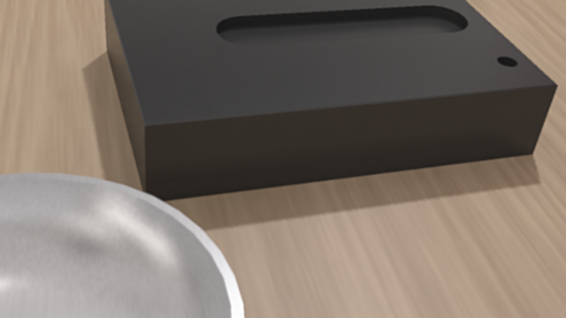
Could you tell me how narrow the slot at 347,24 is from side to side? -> ~2.7 centimetres
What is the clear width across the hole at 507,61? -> ~0.9 centimetres
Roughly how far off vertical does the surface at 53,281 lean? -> ~68°
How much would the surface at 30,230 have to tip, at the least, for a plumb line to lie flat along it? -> ~45°
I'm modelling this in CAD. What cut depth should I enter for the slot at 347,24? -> ~0.5 centimetres
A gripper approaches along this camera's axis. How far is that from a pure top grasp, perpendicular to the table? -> ~53°
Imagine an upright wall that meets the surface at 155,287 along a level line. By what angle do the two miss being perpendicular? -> ~37°
